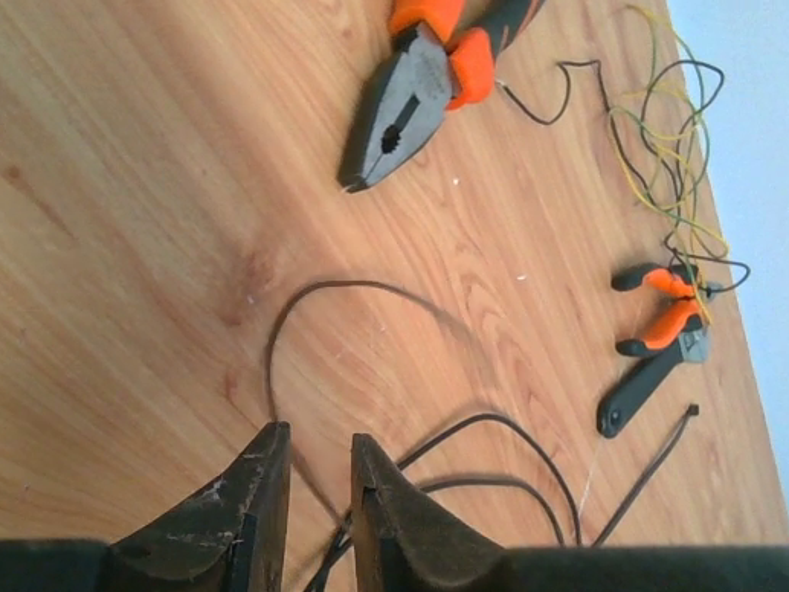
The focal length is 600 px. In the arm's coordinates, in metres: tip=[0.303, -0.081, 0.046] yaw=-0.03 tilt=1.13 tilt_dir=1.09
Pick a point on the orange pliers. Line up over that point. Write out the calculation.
Orange pliers: pixel (675, 281)
Where the gripper would land: (235, 440)
Offset right in the image: about 0.320 m
Offset up in the image: about 0.101 m
Image right, in the arm's axes = (cos(yaw), sin(yaw)) = (cos(-0.03), sin(-0.03)) = (1.000, -0.030)
Image up, in the arm's axes = (-sin(yaw), cos(yaw)) = (0.030, 1.000)
Move = offset right * image right + offset up * image up = 0.320 * (1.000, -0.030) + 0.101 * (0.030, 1.000) = (0.323, 0.091) m
New position = tip + move = (0.303, -0.081) + (0.323, 0.091) = (0.626, 0.010) m
Distance to move = sqrt(0.323^2 + 0.091^2) = 0.336 m
Lined up already (within 0.02 m)? 0.336 >= 0.02, so no
